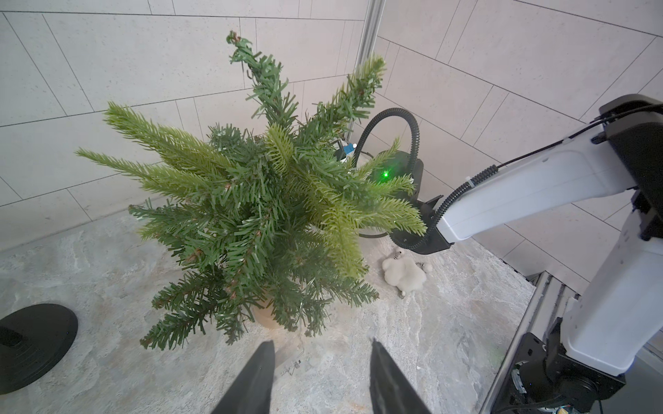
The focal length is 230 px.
Query: Please identify which of the spot at (146, 98) and the spot at (471, 286) is nearest the camera. Answer in a sentence.
Result: The spot at (146, 98) is the nearer one.
Query: Camera-wise, the spot at (154, 16) or the spot at (501, 38), which is closer? Answer in a sentence.
Result: The spot at (154, 16) is in front.
Query: the depth at the fluffy white toy at (403, 272)? Answer in a sentence.
Result: That's 49.6 centimetres.
